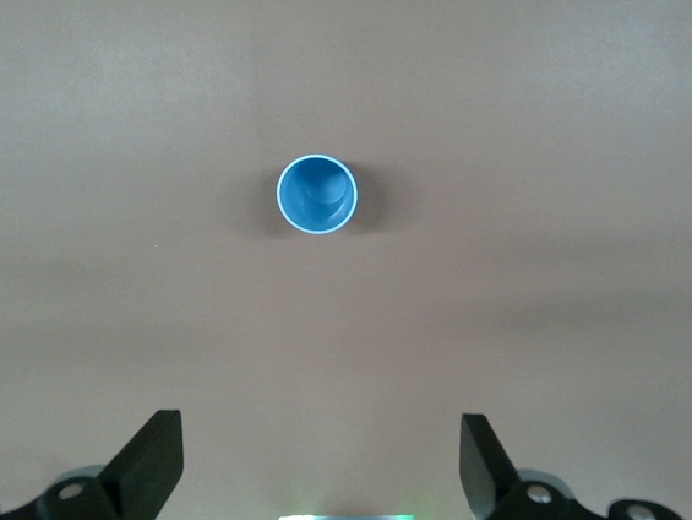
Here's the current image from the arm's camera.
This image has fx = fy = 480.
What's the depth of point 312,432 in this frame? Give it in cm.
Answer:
65.0 cm, roughly.
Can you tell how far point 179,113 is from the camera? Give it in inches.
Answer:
Roughly 21.8 in.
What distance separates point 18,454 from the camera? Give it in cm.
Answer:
68.1 cm or so.
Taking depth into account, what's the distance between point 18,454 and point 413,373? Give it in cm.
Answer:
About 56.8 cm, straight-line.
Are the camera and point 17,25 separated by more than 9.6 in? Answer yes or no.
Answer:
yes
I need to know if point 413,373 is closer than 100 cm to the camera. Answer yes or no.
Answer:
yes
